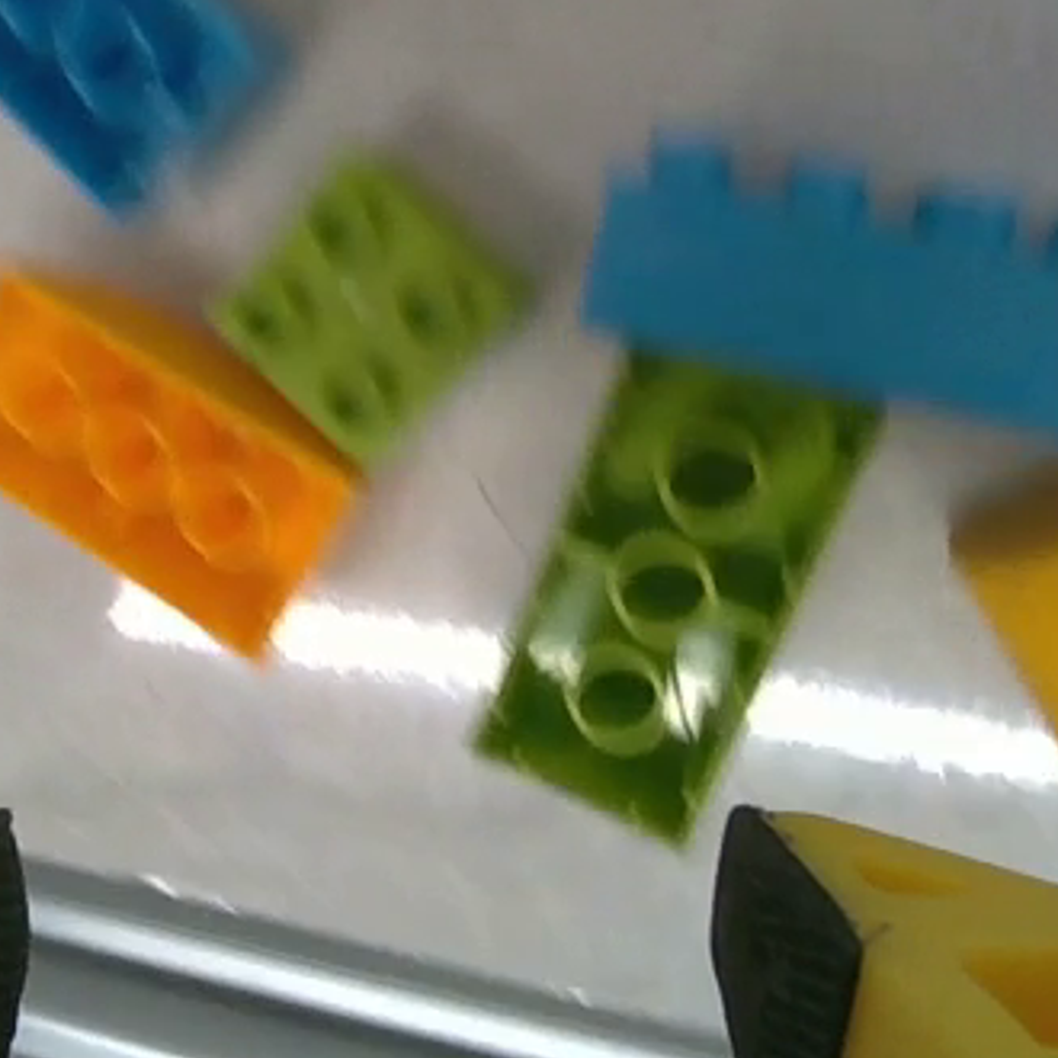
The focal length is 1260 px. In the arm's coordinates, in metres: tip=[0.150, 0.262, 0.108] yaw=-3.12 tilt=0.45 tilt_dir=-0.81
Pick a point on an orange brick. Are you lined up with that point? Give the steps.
Orange brick: at (100, 408)
Going straight down, the gripper lands at: (549, 594)
Gap right in the picture ~ -0.067 m
Gap up in the picture ~ 0.022 m
Picture right, in the arm's axes = (cos(yaw), sin(yaw)) = (cos(-3.12), sin(-3.12)) = (-1.000, -0.022)
Picture up, in the arm's axes = (-sin(yaw), cos(yaw)) = (0.022, -1.000)
Move = gap right * picture right + gap up * picture up = -0.067 * (-1.000, -0.022) + 0.022 * (0.022, -1.000) = (0.067, -0.021) m
Goal = tip + move = (0.150, 0.262) + (0.067, -0.021) = (0.217, 0.241) m
Distance to move = sqrt(0.067**2 + (-0.021)**2) = 0.070 m
Lined up (within 0.02 m)? 0.070 >= 0.02, so no
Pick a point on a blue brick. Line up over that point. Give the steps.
Blue brick: at (100, 40)
Going straight down, the gripper lands at: (549, 594)
Gap right in the picture ~ -0.063 m
Gap up in the picture ~ 0.075 m
Picture right, in the arm's axes = (cos(yaw), sin(yaw)) = (cos(-3.12), sin(-3.12)) = (-1.000, -0.022)
Picture up, in the arm's axes = (-sin(yaw), cos(yaw)) = (0.022, -1.000)
Move = gap right * picture right + gap up * picture up = -0.063 * (-1.000, -0.022) + 0.075 * (0.022, -1.000) = (0.065, -0.074) m
Goal = tip + move = (0.150, 0.262) + (0.065, -0.074) = (0.215, 0.188) m
Distance to move = sqrt(0.065**2 + (-0.074)**2) = 0.098 m
Lined up already (within 0.02 m)? 0.098 >= 0.02, so no
